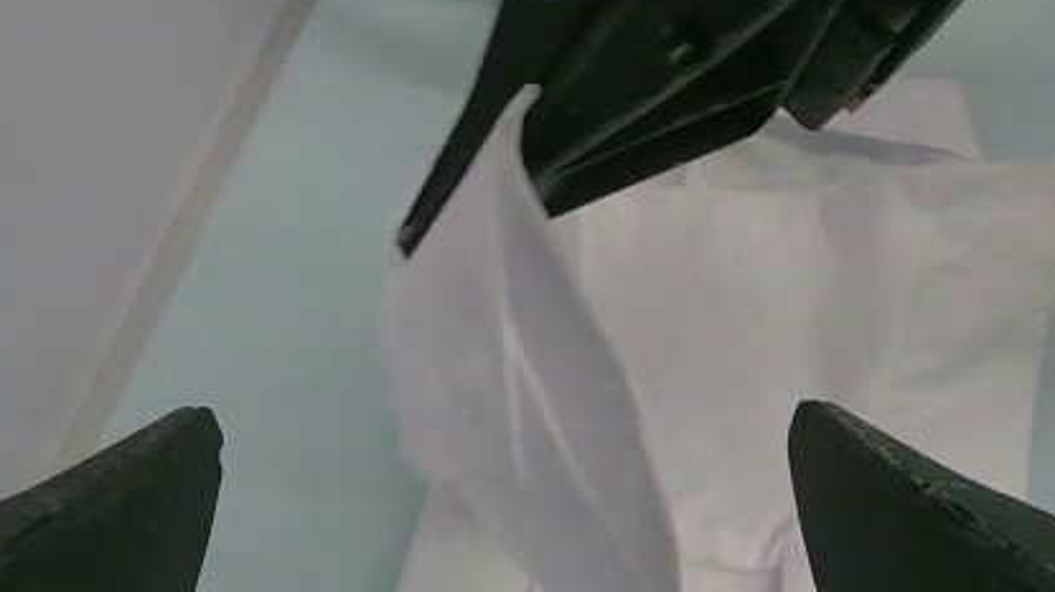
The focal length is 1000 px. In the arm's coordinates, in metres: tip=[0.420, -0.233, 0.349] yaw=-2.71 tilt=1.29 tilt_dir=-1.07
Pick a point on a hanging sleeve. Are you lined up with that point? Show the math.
Hanging sleeve: pixel (542, 435)
Where the gripper would land, going straight down: (542, 478)
Error right in the picture ≈ 0.002 m
Error up in the picture ≈ 0.006 m
Picture right, in the arm's axes = (cos(yaw), sin(yaw)) = (cos(-2.71), sin(-2.71)) = (-0.908, -0.418)
Picture up, in the arm's axes = (-sin(yaw), cos(yaw)) = (0.418, -0.908)
Move = error right × picture right + error up × picture up = 0.002 × (-0.908, -0.418) + 0.006 × (0.418, -0.908) = (0.001, -0.006) m
Goal = tip + move = (0.420, -0.233) + (0.001, -0.006) = (0.421, -0.239) m
Length of the move = √(0.001² + (-0.006)²) = 0.006 m
Lined up (within 0.02 m)? 0.006 < 0.02, so yes
